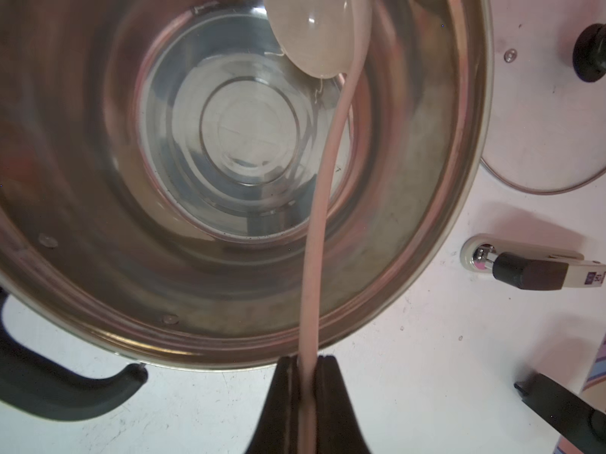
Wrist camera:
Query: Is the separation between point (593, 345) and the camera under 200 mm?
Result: No
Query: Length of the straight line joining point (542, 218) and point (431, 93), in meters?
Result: 0.241
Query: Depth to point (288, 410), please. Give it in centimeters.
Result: 6.8
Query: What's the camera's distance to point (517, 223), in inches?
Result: 10.8
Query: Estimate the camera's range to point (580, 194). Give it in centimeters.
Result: 27.7
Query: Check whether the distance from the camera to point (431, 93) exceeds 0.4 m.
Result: No
